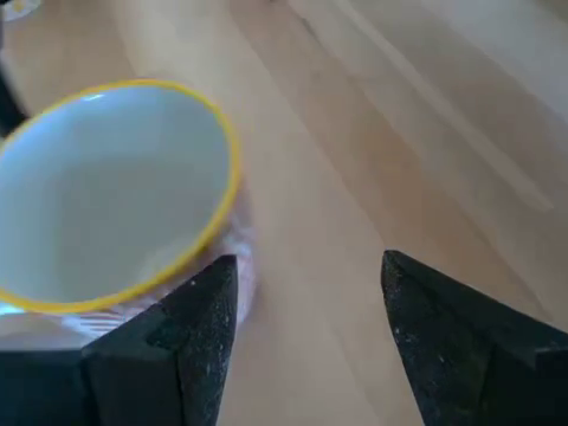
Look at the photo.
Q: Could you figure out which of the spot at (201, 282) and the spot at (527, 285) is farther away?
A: the spot at (527, 285)
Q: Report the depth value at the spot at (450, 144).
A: roughly 0.239m
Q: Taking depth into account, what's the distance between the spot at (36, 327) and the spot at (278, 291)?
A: roughly 0.132m
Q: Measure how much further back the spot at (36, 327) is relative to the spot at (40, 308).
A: roughly 0.100m
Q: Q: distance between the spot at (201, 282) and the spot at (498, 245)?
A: roughly 0.175m
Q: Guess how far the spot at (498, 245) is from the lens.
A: roughly 0.204m
